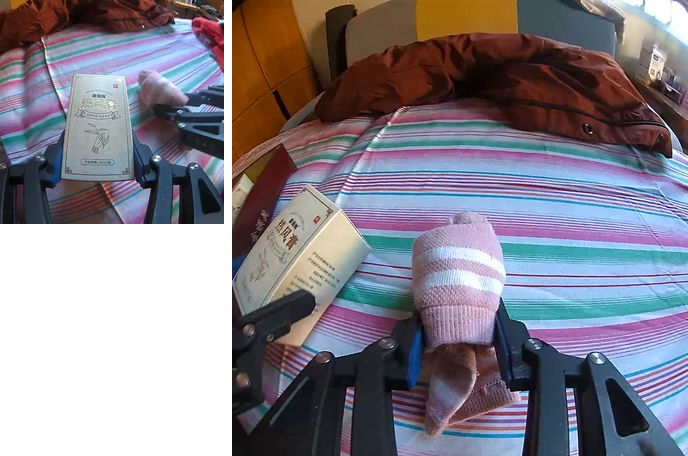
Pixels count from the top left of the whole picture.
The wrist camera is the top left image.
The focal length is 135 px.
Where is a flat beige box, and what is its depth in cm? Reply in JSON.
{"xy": [98, 127], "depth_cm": 10.0}
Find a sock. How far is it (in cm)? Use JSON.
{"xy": [162, 90], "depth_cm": 15.7}
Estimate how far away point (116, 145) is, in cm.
9.2
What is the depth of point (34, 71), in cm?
23.2
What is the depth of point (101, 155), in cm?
8.7
